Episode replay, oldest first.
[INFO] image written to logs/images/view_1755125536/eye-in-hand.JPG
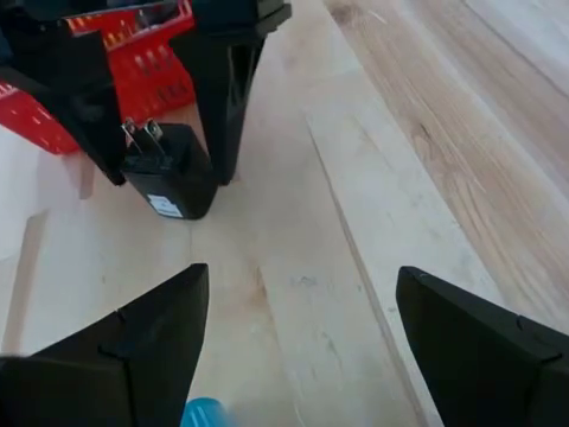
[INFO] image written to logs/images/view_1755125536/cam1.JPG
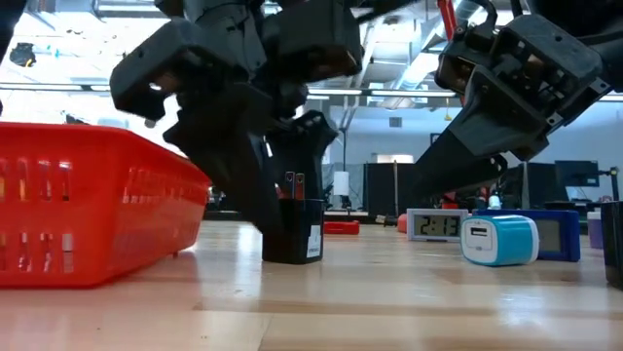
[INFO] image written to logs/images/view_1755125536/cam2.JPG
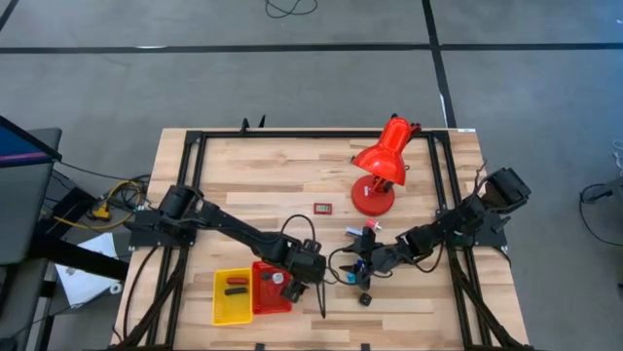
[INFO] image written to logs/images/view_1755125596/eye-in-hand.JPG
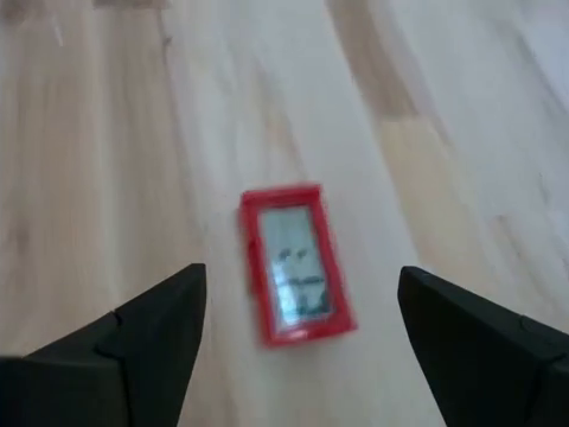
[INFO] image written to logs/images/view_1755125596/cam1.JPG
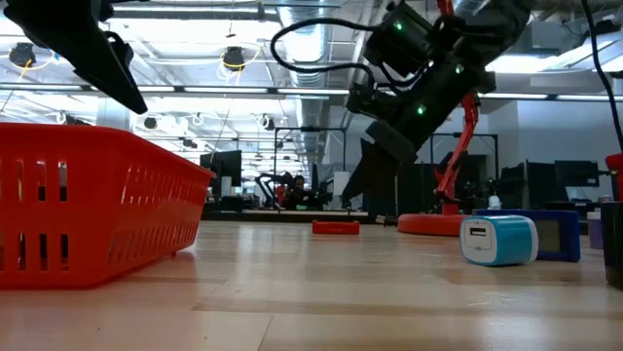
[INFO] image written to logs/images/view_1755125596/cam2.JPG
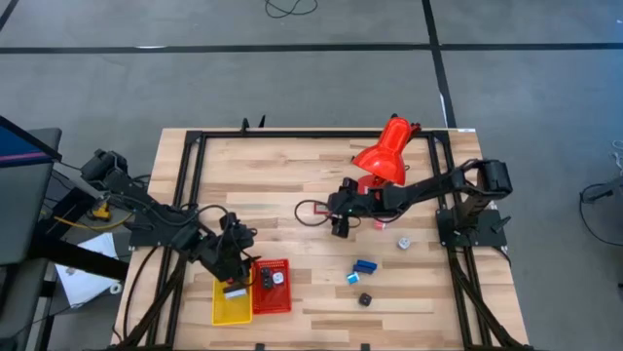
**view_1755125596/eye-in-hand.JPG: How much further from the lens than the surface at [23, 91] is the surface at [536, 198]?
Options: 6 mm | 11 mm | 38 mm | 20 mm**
38 mm

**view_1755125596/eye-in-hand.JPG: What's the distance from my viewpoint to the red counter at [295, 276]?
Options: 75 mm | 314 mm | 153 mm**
153 mm

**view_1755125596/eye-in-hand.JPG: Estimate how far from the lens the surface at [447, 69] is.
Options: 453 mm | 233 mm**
233 mm

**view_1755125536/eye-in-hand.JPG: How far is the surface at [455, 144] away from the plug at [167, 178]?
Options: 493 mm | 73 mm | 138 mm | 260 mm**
138 mm

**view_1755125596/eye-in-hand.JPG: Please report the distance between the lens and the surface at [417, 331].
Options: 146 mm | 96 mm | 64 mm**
96 mm

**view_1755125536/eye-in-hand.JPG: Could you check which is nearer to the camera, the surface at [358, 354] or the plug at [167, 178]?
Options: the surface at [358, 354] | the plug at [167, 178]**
the surface at [358, 354]

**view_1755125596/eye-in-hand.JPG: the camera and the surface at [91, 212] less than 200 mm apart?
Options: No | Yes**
Yes

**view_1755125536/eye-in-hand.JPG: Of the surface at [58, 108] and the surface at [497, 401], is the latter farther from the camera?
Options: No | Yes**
No

